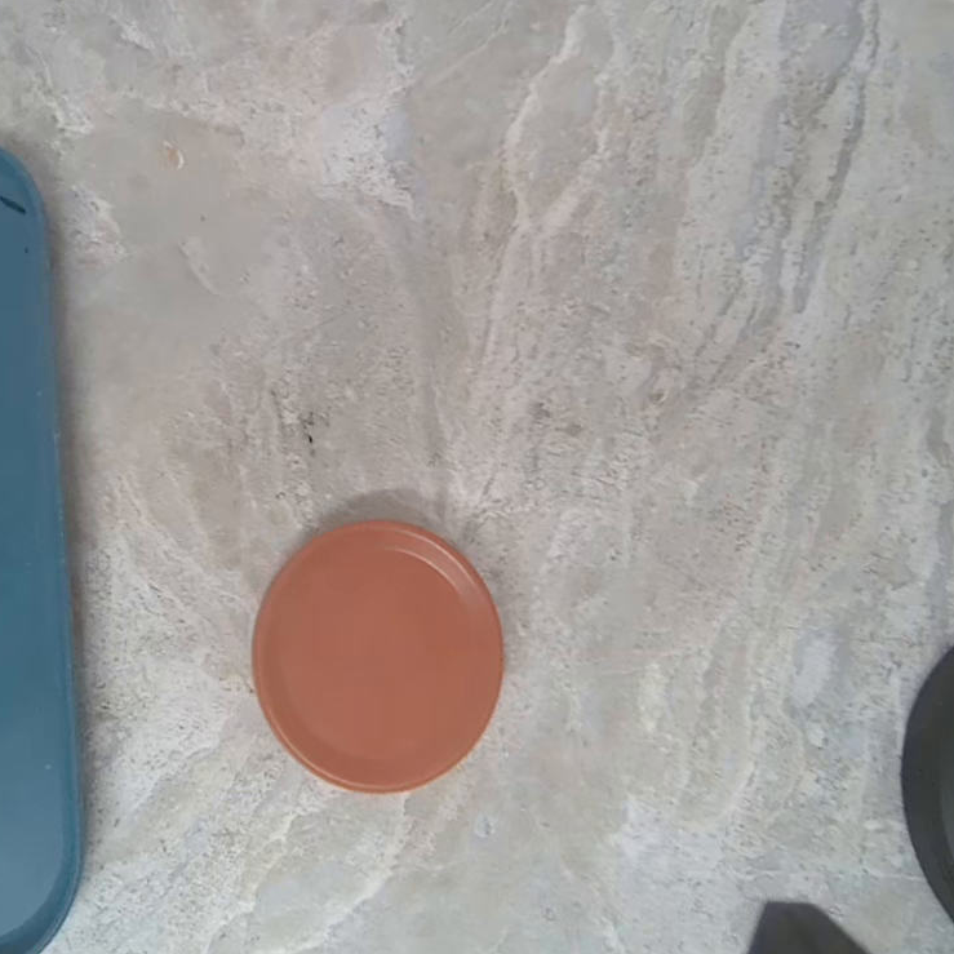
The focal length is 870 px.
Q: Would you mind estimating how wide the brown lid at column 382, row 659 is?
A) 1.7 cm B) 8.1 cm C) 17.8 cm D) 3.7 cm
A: B
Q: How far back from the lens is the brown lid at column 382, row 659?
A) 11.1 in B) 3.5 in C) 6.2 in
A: A
